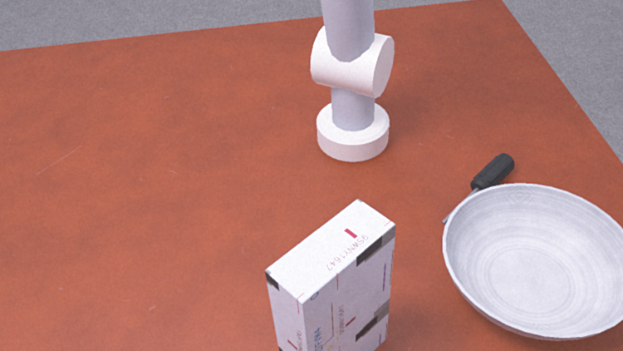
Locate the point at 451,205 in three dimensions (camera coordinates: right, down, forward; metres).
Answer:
(0.156, 0.034, 0.643)

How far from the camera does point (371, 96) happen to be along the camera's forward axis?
641mm

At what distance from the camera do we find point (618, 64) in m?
1.843

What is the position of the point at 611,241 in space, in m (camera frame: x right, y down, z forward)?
(0.290, 0.064, 0.553)

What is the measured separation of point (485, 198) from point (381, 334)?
184 mm

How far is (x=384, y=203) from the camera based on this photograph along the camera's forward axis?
650mm

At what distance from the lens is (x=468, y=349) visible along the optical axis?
51.9cm

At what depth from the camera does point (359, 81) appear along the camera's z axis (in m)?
0.618

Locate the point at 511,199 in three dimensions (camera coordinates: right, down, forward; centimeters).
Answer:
(20.8, 2.5, 59.9)

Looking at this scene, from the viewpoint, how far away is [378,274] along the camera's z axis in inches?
17.30

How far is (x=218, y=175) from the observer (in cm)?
69.6

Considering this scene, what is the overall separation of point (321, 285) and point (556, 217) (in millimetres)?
324

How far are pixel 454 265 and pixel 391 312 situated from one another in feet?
0.247

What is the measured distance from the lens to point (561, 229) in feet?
1.930

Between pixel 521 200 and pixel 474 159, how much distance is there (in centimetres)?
10.7

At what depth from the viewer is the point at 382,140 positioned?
0.692m

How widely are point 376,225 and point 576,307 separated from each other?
0.826 ft
